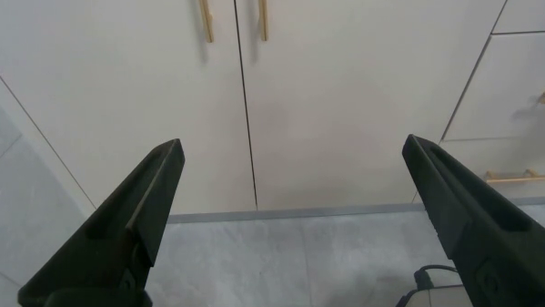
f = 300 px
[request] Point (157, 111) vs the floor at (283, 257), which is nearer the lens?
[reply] point (157, 111)
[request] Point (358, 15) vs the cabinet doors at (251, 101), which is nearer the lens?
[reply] point (358, 15)
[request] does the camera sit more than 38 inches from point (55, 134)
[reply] nope
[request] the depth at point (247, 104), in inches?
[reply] 21.3
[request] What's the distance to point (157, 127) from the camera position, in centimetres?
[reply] 56.7
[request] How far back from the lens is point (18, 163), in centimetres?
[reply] 51.7
